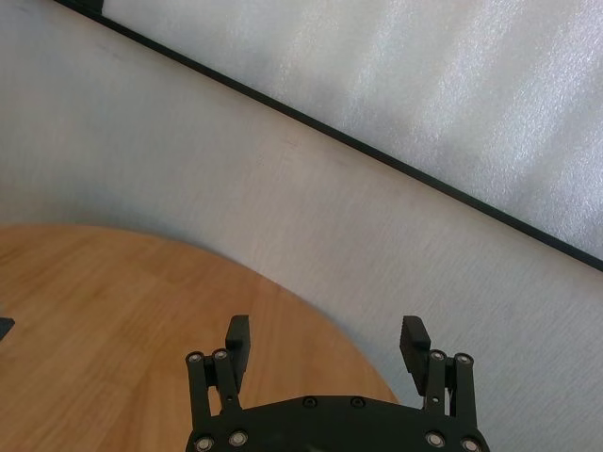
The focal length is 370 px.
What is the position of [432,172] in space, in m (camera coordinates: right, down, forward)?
(0.161, -0.068, 0.455)

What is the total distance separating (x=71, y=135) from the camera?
62.2 centimetres

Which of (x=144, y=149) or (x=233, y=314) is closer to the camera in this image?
(x=233, y=314)

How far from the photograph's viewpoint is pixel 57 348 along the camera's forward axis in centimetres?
32.4

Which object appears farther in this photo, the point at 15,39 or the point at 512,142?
the point at 15,39

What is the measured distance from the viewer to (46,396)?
0.284 m

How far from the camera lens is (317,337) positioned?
1.640 ft

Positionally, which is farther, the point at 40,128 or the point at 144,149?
the point at 40,128

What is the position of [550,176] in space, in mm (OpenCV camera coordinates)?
(284, -59, 419)

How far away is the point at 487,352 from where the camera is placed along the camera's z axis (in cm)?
51.5

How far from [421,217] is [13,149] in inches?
28.06

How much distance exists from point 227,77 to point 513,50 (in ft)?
1.122

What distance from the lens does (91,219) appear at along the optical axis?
0.654 meters

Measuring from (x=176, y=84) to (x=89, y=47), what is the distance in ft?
0.531

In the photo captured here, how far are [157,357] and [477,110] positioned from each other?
1.430ft

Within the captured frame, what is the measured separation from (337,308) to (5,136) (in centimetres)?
66.3

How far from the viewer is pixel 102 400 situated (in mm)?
300

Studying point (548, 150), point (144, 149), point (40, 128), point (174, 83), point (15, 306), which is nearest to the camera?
point (15, 306)

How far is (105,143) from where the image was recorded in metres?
0.607

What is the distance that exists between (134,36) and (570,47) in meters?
0.538

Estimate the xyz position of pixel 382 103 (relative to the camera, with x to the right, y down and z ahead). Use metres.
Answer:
(0.099, -0.152, 0.452)

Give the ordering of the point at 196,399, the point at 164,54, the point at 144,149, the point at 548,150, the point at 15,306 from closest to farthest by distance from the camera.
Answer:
the point at 196,399 → the point at 15,306 → the point at 548,150 → the point at 164,54 → the point at 144,149

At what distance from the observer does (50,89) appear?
2.002 feet
